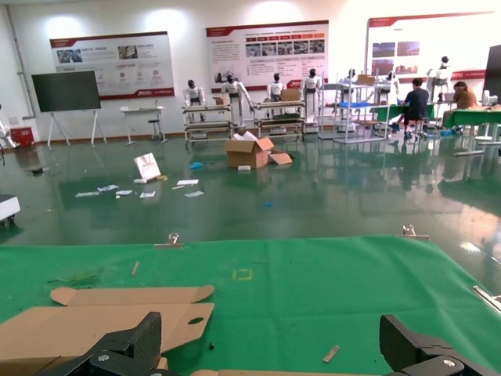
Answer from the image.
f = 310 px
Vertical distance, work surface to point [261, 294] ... 0 mm
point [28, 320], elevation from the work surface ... 24 mm
